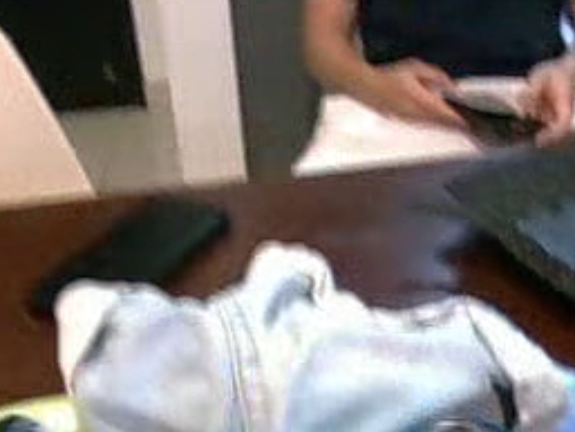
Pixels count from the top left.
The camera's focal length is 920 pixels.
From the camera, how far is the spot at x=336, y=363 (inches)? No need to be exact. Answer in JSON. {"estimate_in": 13}
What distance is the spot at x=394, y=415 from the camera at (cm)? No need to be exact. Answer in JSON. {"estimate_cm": 31}
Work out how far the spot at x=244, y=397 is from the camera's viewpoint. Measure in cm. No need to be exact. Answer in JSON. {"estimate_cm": 30}
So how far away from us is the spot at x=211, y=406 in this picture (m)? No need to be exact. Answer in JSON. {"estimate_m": 0.30}
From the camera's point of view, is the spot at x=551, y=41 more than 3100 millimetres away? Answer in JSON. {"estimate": false}
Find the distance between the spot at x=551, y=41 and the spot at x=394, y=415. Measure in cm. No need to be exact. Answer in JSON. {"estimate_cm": 112}
